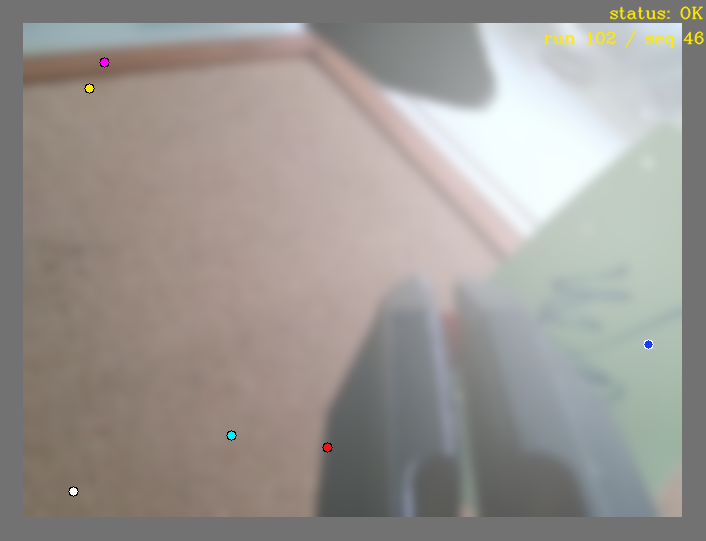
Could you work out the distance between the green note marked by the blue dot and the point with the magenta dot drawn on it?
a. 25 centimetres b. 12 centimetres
a
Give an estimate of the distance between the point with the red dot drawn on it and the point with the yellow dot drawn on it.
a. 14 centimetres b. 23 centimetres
b
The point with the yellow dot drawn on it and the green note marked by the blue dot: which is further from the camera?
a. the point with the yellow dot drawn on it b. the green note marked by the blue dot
a
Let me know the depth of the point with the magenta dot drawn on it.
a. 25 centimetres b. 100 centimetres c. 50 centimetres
a
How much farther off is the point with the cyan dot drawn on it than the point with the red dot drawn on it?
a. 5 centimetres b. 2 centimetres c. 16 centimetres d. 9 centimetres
d
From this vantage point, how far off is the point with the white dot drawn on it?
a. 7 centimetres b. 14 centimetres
b
